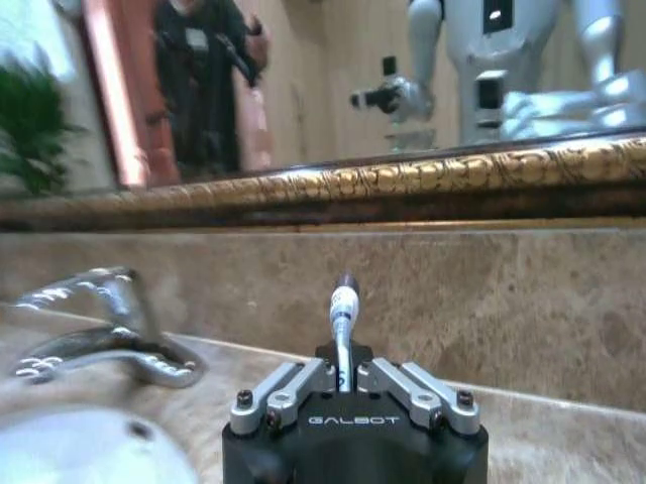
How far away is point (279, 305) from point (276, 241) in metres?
0.06

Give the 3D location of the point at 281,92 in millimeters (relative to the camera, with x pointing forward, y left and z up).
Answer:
(2121, 285, 761)

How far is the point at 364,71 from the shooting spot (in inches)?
104.47

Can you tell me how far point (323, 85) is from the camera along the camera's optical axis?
2.66 metres

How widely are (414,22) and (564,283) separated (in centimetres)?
93.7

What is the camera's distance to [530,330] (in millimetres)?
294

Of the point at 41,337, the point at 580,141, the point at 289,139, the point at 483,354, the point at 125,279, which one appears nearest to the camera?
the point at 580,141

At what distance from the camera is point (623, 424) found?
272 mm

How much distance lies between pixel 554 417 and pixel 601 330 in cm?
6.8

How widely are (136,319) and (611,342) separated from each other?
489mm

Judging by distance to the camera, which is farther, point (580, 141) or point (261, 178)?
point (261, 178)

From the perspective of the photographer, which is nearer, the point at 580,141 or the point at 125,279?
the point at 580,141

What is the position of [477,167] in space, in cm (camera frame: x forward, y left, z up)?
(27.2, -12.7, 5.1)

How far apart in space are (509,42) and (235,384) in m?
0.94

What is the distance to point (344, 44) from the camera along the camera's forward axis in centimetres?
269.7

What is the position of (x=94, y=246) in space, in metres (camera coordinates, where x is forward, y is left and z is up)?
(0.491, 0.347, 0.003)

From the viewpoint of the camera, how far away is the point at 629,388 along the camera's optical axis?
272 mm

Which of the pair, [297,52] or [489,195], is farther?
[297,52]

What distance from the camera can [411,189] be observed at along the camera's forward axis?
29.9cm

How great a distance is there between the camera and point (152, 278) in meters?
0.51

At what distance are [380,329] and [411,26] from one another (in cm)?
99.0

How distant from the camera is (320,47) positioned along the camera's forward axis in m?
2.61

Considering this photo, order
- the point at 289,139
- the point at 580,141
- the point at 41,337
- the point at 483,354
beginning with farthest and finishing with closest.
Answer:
the point at 289,139 > the point at 41,337 > the point at 483,354 > the point at 580,141
